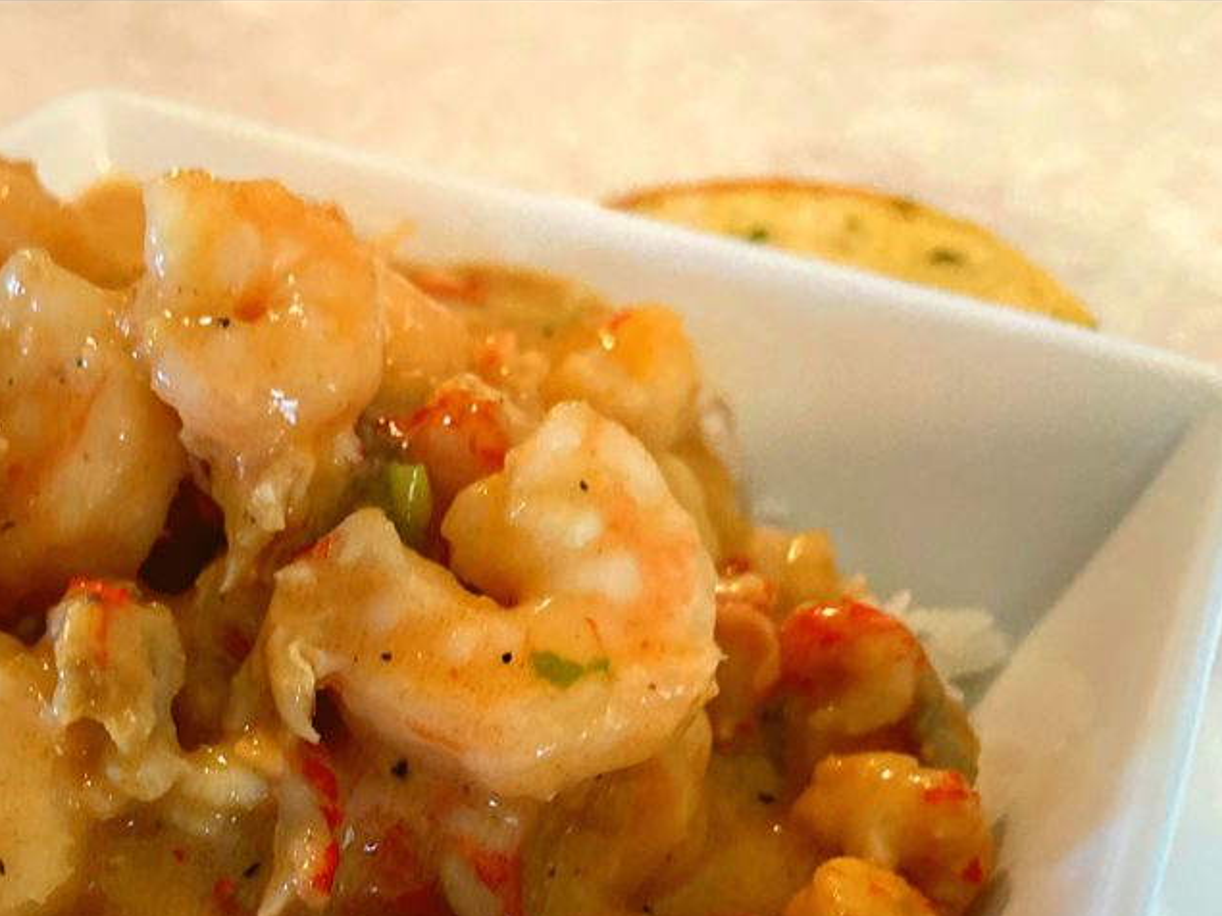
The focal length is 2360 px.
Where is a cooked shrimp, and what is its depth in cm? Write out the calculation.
Location: (537, 622)
Endpoints: (270, 674), (712, 574)
Apparent size = sqrt((712 - 270)**2 + (674 - 574)**2) = 453 px
Real size ~ 3.8 cm
Depth = focal length * real size / apparent size = 2360 * 3.8 / 453 = 19.8 cm
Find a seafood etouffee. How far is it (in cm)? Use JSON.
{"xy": [201, 811], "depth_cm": 20.0}
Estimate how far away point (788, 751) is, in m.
0.227
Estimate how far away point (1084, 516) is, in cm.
23.9
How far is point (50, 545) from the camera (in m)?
0.207
